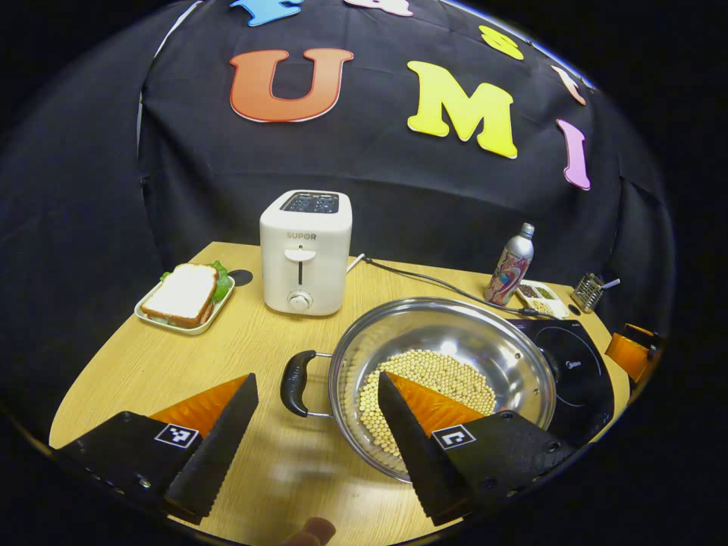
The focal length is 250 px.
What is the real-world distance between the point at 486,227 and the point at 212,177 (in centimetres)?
75.4

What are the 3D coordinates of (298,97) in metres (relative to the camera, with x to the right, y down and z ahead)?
(-0.132, -0.480, 0.419)

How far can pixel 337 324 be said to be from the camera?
349 mm

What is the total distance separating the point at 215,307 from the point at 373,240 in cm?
44.4

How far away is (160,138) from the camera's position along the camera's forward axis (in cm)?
36.3

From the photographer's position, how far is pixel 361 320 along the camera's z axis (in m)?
0.261

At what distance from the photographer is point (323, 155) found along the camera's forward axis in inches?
20.22

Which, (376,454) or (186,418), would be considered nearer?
(186,418)

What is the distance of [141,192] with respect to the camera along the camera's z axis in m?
0.389

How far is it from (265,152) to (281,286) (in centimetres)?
40.5

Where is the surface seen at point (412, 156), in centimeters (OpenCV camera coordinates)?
(13.6, -33.4, 54.8)

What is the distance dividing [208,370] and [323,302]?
0.187m

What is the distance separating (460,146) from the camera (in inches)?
21.05

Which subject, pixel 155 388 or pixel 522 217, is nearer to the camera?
pixel 155 388

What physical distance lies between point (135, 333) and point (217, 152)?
494 mm

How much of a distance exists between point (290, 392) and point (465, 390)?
22.8 cm

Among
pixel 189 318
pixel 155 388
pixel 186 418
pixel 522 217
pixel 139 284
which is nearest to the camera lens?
pixel 186 418

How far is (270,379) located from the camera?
235mm

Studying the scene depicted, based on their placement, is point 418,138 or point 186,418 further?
point 418,138

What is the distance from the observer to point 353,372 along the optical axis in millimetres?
245

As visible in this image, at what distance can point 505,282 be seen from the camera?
16.82 inches

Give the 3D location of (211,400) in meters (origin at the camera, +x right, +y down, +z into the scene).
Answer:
(-0.076, 0.076, 0.091)

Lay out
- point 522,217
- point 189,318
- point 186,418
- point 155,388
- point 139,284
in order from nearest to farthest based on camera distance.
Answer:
point 186,418, point 155,388, point 189,318, point 139,284, point 522,217
